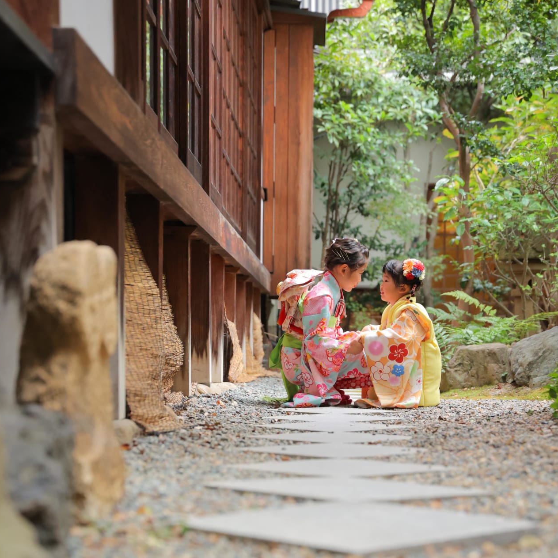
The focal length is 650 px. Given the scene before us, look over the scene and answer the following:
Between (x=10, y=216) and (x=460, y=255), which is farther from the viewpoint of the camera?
(x=460, y=255)

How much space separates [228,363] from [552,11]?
17.0ft

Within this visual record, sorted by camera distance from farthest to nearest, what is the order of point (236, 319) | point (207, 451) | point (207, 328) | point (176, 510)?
1. point (236, 319)
2. point (207, 328)
3. point (207, 451)
4. point (176, 510)

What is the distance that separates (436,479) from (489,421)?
1.47 metres

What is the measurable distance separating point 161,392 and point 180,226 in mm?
1480

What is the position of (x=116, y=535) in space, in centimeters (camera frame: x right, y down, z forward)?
(-37, 59, 150)

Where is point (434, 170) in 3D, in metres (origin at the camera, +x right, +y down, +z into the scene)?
(3.10, -2.15, 12.99)

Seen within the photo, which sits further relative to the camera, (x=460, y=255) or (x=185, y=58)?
(x=460, y=255)

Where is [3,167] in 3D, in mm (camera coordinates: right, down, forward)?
(-770, -311, 1831)

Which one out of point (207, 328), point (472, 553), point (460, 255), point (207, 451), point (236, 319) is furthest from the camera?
point (460, 255)

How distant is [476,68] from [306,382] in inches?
209

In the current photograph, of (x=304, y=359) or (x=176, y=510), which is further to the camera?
(x=304, y=359)

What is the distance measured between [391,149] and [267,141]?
12.8 ft

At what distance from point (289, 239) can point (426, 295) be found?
4188 mm

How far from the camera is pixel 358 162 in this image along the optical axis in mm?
11536

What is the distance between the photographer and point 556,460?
2.27 metres

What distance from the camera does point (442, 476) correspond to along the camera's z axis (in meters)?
2.04

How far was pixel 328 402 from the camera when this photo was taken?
4408 millimetres

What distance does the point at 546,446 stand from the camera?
253cm

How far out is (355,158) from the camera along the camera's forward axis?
1168 cm

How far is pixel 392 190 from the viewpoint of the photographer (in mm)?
11908

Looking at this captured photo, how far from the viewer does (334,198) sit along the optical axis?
40.5ft

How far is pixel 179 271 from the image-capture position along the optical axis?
430 centimetres
